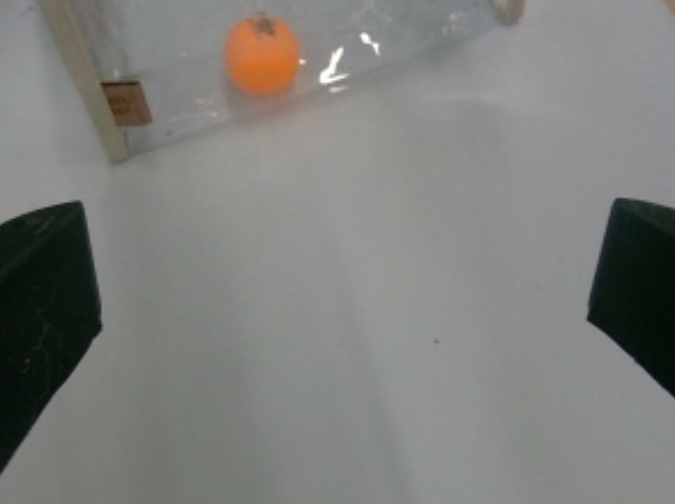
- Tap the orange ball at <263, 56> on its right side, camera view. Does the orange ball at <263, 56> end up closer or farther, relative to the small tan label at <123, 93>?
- Closer
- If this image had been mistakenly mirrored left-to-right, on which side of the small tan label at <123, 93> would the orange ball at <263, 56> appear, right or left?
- Left
